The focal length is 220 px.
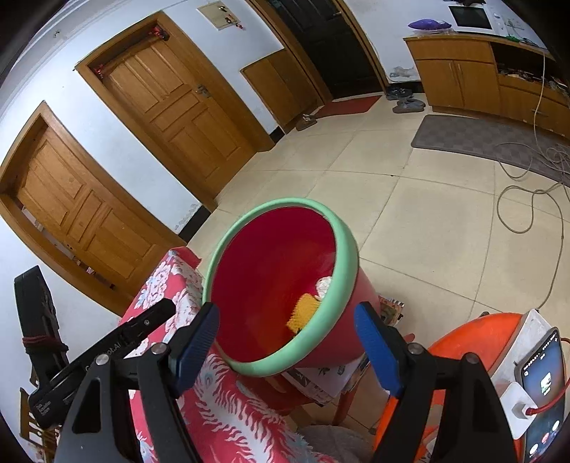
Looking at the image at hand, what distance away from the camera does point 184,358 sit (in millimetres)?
70

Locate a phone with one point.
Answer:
[543,395]

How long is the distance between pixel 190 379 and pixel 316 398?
386 millimetres

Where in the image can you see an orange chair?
[463, 342]

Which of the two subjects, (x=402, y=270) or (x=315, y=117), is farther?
(x=315, y=117)

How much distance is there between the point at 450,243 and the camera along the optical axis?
62.7 cm

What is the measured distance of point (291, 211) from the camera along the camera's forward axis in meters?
0.322

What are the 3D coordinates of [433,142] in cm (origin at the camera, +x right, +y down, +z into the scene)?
(84.6, -60.4, 93.2)

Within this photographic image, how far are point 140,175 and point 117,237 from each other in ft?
2.200

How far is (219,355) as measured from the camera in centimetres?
21.8

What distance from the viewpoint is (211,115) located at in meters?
1.831

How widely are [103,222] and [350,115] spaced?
2471 mm

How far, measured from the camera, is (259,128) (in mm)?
1976

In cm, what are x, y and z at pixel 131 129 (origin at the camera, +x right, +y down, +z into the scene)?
(-123.7, -95.3, 123.4)

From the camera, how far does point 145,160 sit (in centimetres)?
140.1

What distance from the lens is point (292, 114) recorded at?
212.3 cm

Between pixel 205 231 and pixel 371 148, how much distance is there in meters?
1.438

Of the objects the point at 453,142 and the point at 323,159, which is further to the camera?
the point at 323,159

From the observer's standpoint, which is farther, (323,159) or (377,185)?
(323,159)
